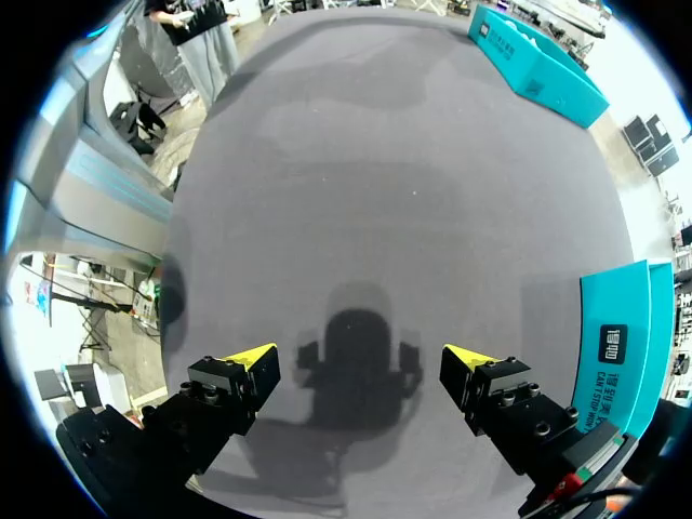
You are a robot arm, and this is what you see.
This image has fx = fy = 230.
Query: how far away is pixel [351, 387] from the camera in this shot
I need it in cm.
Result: 21.8
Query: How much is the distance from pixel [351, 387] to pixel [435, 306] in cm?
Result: 12.5
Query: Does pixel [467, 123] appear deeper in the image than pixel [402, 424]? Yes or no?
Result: yes
